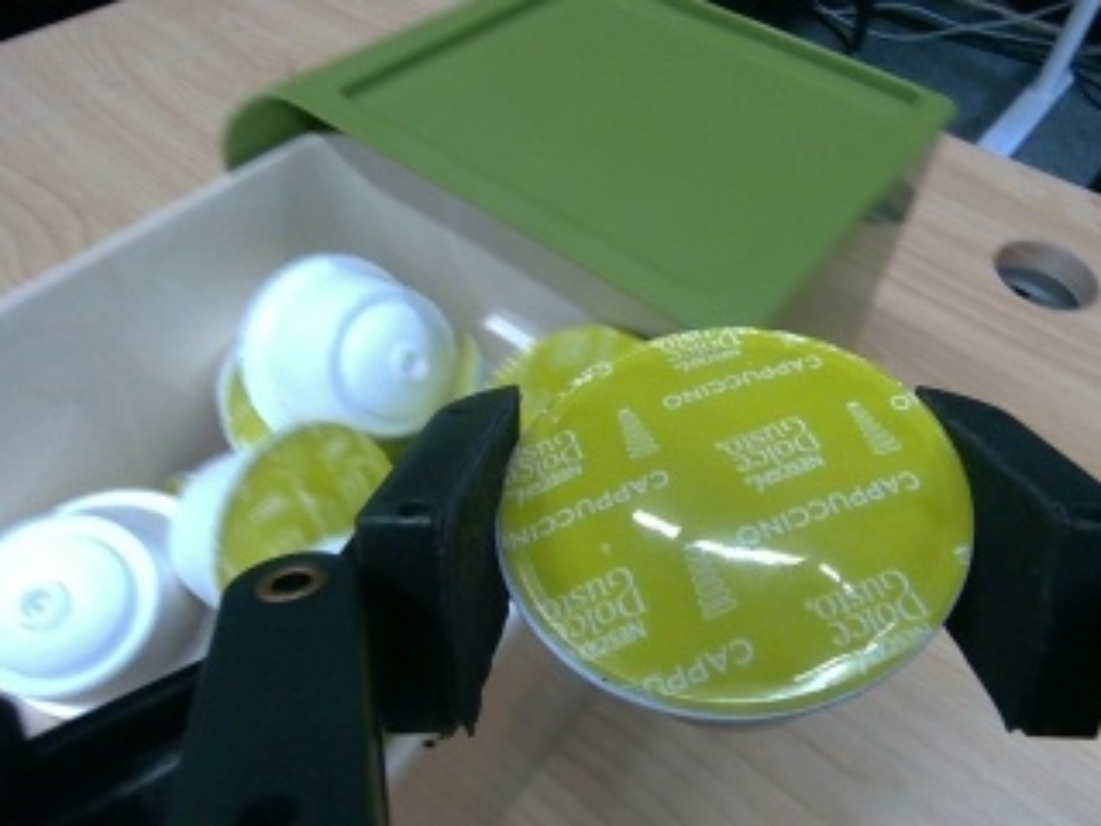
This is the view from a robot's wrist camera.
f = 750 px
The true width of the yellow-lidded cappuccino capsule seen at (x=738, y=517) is 4.7cm.
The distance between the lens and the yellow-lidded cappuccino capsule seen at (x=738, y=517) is 7.2cm.
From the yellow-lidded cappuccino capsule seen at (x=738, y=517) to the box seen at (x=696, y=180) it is 12.7cm.
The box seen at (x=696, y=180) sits 18.0cm from the camera.
